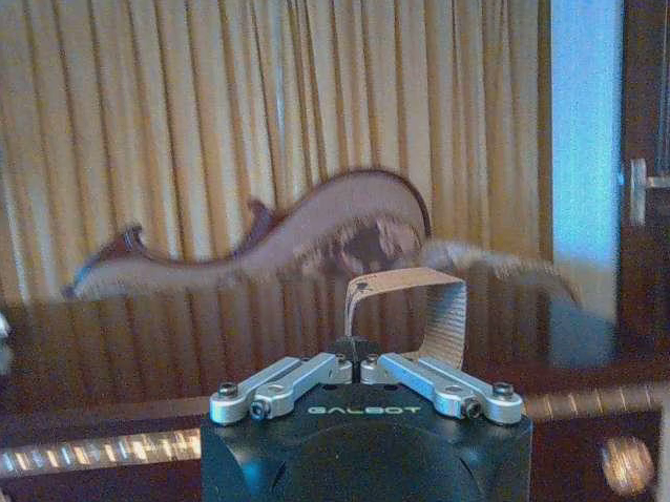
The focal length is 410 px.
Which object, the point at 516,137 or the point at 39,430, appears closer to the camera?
the point at 39,430

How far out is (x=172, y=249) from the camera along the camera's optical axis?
235.3cm

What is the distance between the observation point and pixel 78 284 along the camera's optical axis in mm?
1804

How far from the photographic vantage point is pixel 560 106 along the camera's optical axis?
2.039 metres

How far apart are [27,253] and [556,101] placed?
2.959 m

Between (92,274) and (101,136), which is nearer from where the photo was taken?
(92,274)

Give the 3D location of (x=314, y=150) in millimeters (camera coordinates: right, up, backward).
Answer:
(-119, 585, -2400)

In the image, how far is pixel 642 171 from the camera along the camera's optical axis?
63.32 inches

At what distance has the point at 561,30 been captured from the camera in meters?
1.985

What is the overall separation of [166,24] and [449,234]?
2021mm

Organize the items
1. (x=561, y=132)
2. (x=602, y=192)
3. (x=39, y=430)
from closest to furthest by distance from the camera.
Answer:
(x=39, y=430) < (x=602, y=192) < (x=561, y=132)

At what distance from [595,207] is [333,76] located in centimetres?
152.6

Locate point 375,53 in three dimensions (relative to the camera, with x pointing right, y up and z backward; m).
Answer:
(0.235, 1.148, -2.383)

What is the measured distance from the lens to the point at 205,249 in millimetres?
2402

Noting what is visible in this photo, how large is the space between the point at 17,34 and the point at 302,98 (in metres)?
1.544

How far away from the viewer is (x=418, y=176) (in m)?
2.473

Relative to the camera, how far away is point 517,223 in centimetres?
258.2

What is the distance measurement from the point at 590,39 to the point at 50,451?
7.389 ft

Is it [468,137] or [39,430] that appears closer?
[39,430]

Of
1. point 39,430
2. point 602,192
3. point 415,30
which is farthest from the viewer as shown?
point 415,30

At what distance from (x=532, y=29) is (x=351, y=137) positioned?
1.260 m

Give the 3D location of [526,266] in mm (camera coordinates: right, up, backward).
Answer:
(525, -42, -1126)

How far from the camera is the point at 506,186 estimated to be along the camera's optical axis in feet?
8.404
